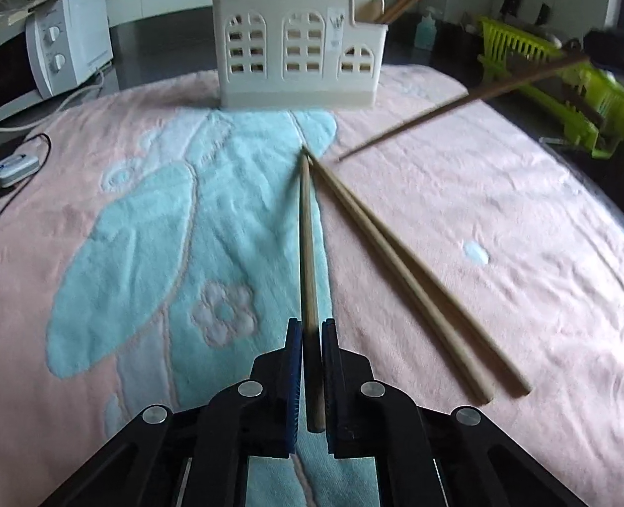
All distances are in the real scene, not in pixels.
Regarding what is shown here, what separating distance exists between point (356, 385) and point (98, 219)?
224 millimetres

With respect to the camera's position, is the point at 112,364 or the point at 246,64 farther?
the point at 246,64

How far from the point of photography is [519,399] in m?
0.130

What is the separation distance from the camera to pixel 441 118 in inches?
13.88

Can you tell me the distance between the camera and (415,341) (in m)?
0.156

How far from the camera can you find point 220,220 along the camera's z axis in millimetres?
207

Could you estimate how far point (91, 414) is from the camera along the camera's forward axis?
113 millimetres

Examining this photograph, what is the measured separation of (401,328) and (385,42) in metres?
1.039

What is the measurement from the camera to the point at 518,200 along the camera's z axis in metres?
0.246

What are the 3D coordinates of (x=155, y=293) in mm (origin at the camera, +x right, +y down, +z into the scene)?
(-92, 24, 165)

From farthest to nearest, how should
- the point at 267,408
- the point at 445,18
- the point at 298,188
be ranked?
the point at 445,18, the point at 298,188, the point at 267,408

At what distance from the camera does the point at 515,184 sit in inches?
10.40

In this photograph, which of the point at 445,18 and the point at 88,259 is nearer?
the point at 88,259

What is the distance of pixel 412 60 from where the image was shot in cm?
67.3

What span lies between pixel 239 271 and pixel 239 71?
247 mm

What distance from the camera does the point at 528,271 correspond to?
19.1 cm

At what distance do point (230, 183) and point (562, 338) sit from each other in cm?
27.1

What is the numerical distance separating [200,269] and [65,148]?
0.299 m

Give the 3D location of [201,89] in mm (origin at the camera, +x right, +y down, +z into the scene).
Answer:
(-160, -235, 383)

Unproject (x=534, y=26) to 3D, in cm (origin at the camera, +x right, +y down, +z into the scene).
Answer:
(59.1, -59.9, 48.9)

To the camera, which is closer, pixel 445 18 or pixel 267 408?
pixel 267 408

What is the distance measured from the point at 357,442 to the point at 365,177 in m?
0.213

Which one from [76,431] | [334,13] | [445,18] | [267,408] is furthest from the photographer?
[445,18]
